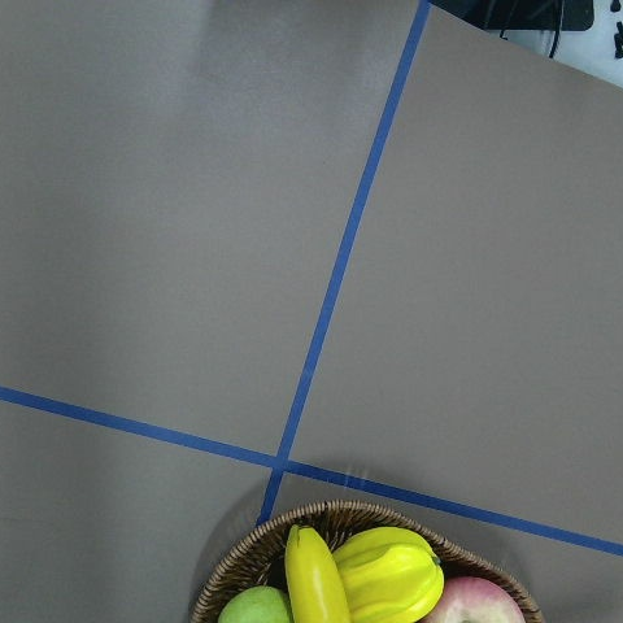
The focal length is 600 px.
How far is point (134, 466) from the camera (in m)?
0.476
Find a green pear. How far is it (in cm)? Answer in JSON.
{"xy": [262, 604], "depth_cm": 44.4}
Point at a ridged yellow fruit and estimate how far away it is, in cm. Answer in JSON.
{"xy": [314, 580], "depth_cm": 42.2}
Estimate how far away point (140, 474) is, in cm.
47.7
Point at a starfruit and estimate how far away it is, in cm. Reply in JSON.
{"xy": [388, 565], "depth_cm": 43.9}
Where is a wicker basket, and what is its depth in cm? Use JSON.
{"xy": [253, 563], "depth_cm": 47.6}
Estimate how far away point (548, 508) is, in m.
0.536
